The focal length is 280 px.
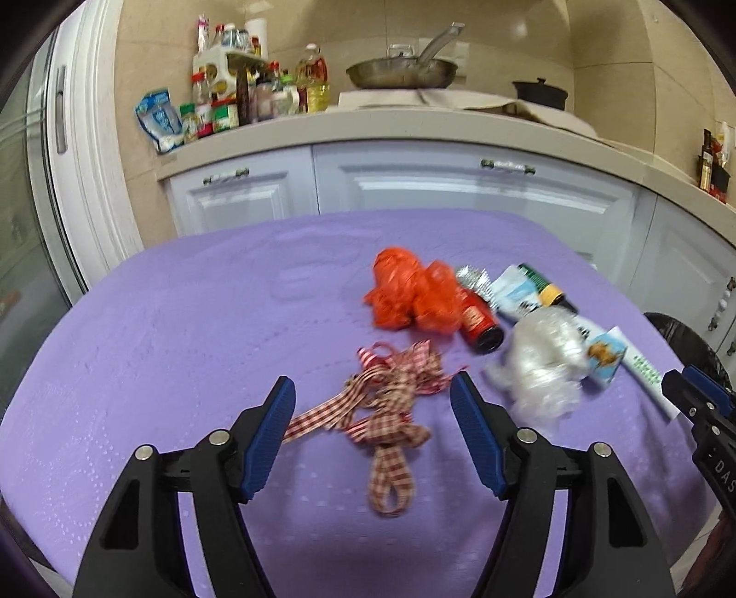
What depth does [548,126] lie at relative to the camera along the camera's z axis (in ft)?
1.306

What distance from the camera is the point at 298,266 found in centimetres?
29.6

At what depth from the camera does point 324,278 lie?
0.272 meters

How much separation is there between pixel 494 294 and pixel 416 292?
84 mm

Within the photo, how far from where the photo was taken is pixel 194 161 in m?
0.491

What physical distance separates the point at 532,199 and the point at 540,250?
0.955 feet

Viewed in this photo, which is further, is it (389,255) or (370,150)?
(370,150)

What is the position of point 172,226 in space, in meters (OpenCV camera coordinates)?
(-0.542, -0.224, 0.600)

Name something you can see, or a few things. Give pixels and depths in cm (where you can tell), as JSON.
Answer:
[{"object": "small red bottle", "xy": [479, 322], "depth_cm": 18.0}, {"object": "red-checked ribbon", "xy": [387, 410], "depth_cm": 13.0}, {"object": "crumpled clear bag", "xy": [543, 364]}, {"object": "blue-white wrapper", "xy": [515, 295], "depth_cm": 21.2}, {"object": "orange plastic bag", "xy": [410, 295], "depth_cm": 18.8}, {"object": "purple table", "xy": [184, 331], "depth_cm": 21.3}]

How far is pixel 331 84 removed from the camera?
708mm

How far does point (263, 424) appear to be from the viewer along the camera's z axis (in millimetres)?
81

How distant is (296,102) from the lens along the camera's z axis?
547 millimetres

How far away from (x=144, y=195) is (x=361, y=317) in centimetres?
67.0

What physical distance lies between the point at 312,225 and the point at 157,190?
515 millimetres

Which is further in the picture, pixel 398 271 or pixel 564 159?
pixel 564 159

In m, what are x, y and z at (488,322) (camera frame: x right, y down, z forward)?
(0.078, 0.009, 0.177)

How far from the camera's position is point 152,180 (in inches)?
19.40

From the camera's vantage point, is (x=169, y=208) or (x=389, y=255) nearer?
(x=389, y=255)
